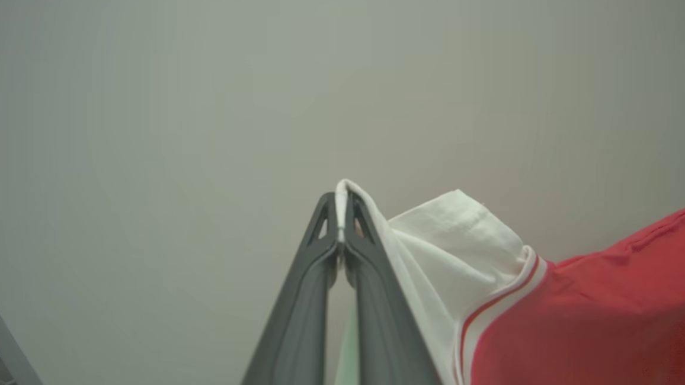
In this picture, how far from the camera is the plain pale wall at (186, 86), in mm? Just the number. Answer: 278
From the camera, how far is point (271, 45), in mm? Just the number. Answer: 280
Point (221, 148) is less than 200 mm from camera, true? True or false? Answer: False.
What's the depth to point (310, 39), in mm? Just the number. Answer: 285
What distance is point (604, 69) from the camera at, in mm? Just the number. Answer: 308
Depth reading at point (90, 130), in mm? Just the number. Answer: 273
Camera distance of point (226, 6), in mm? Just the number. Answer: 268
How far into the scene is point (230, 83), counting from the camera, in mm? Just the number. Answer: 282
